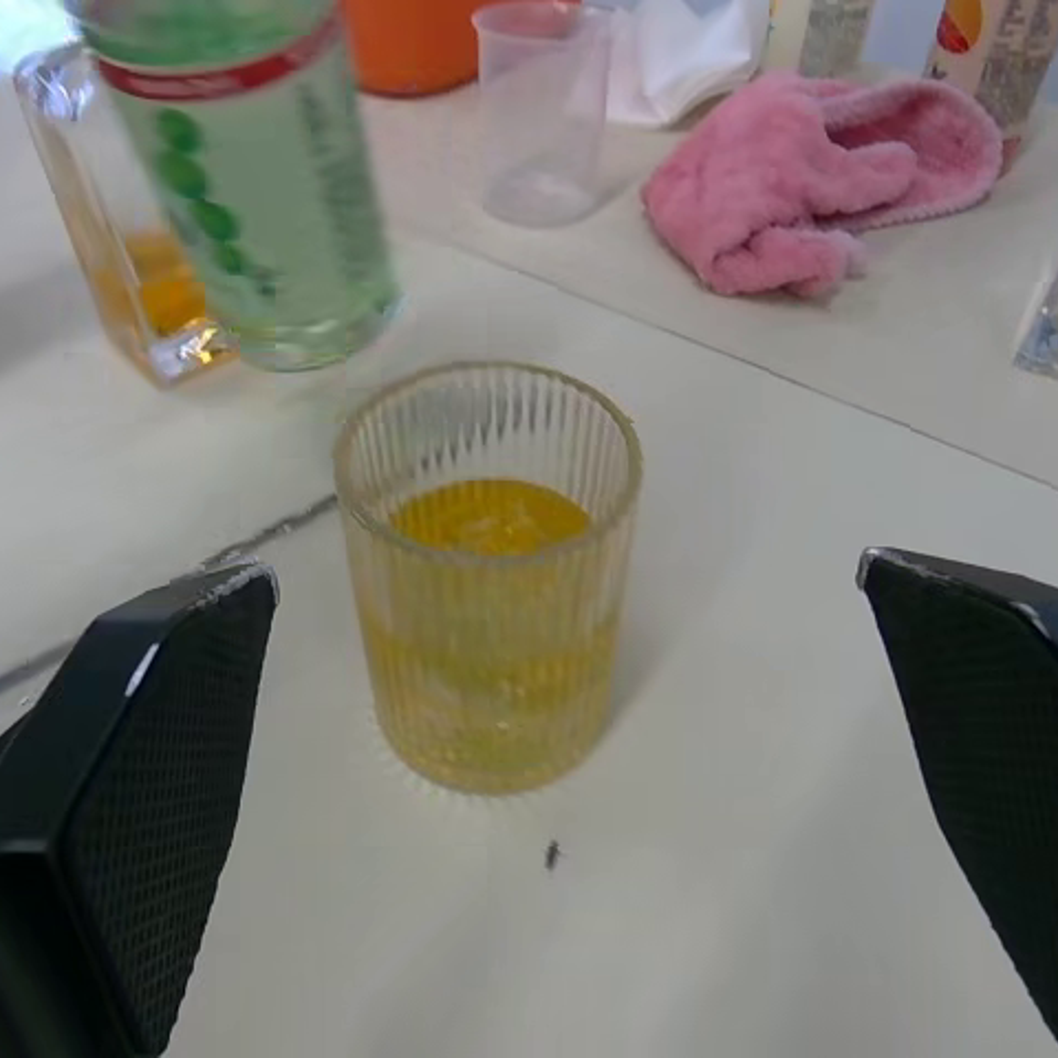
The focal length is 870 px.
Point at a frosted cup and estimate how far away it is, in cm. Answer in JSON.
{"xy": [543, 54], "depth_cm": 41.0}
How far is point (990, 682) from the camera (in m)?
0.077
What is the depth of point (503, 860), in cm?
22.4
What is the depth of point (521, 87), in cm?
42.2
